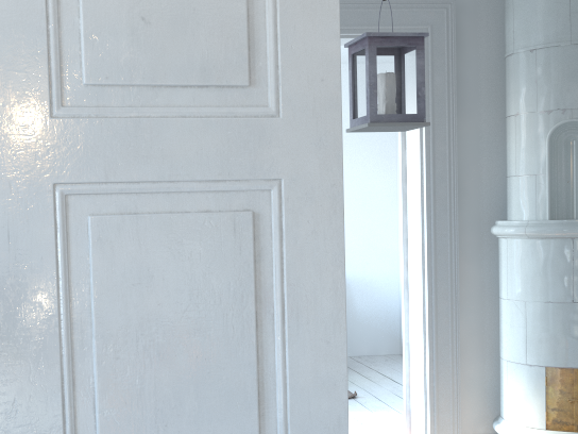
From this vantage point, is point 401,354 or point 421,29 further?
point 401,354

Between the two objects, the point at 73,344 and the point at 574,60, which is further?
the point at 574,60

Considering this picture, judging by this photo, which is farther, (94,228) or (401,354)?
(401,354)

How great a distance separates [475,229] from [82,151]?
3.81 m

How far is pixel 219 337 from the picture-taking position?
171 centimetres

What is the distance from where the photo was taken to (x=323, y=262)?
70.1 inches

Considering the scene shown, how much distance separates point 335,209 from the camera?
70.5 inches

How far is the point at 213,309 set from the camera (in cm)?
170

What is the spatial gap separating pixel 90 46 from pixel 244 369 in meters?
0.64

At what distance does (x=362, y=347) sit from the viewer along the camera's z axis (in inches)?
362

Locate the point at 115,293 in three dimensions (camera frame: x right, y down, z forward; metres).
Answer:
(-0.31, 0.13, 1.64)

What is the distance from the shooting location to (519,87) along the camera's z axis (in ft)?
15.9

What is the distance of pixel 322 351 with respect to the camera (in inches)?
70.0

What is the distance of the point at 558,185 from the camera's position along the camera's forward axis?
15.7 feet

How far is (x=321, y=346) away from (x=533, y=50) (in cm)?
337

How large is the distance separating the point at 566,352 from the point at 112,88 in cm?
354

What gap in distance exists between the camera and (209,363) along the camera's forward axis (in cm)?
170

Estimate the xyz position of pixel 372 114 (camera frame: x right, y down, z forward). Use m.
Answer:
(0.28, -0.35, 3.29)

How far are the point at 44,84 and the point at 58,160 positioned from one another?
0.13 m

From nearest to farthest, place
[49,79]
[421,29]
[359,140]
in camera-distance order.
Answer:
[49,79], [421,29], [359,140]

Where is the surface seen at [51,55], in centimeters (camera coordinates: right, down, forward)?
(-41, -28, 160)

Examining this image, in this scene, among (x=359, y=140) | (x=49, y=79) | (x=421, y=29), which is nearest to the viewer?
(x=49, y=79)

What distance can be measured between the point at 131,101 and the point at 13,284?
380mm
